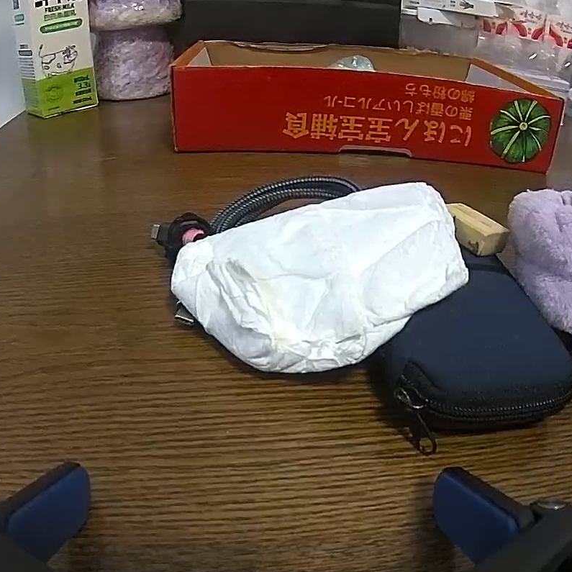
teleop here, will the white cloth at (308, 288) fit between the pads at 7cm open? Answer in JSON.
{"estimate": false}
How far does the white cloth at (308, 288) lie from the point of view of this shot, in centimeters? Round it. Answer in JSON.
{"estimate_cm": 20}
